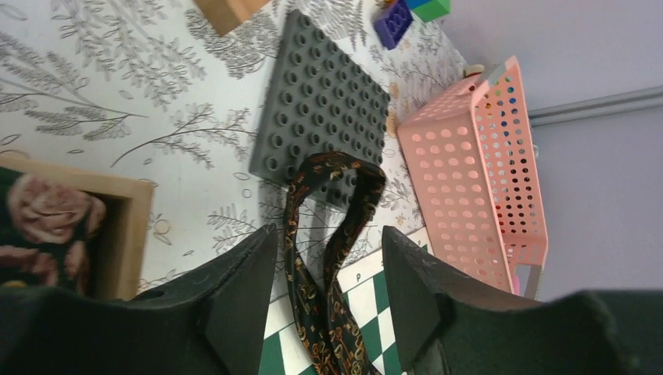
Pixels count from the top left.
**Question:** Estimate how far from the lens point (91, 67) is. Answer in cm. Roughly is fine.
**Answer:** 15 centimetres

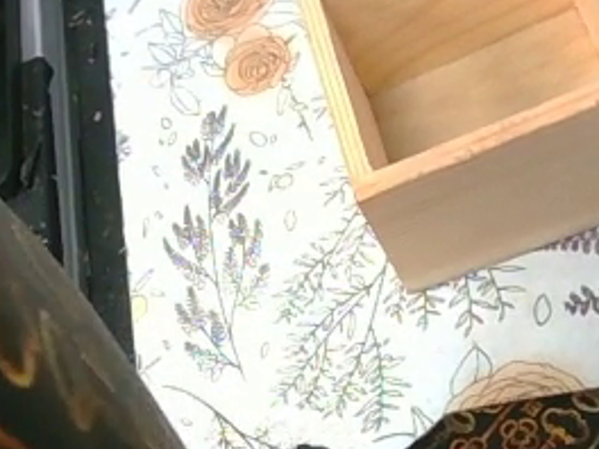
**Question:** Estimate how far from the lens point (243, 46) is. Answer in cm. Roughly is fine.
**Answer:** 38 centimetres

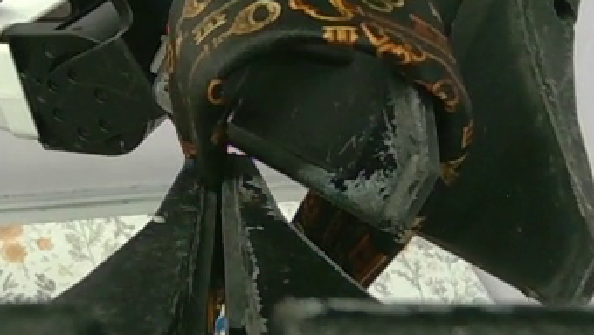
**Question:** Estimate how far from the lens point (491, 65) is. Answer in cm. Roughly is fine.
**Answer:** 17 centimetres

